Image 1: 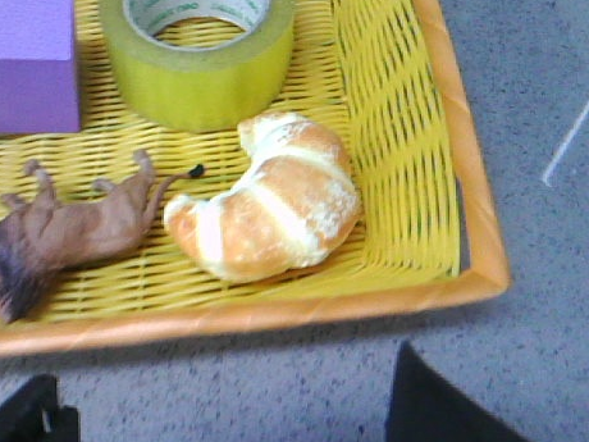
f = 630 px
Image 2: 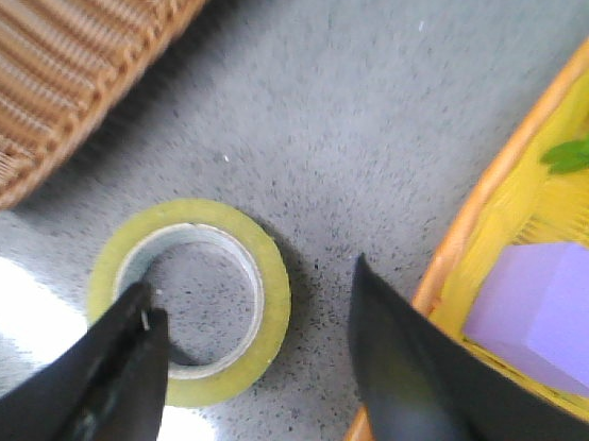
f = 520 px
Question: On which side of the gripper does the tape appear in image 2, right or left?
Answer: Left

